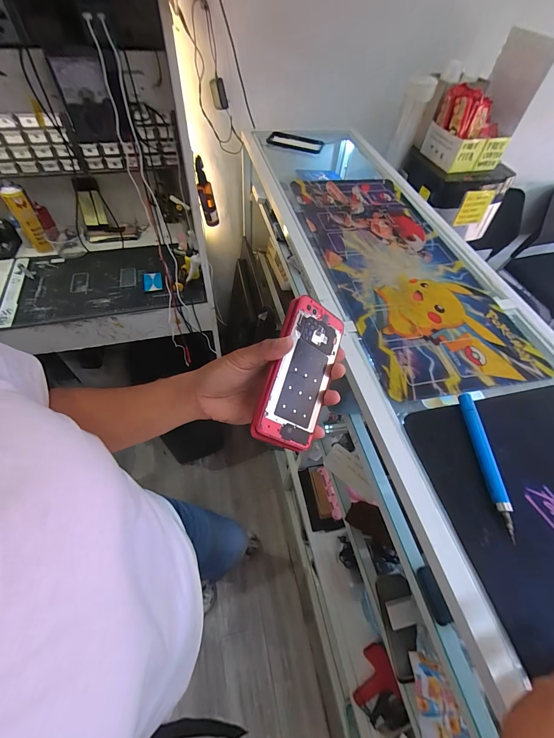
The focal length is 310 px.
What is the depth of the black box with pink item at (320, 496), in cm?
112.3
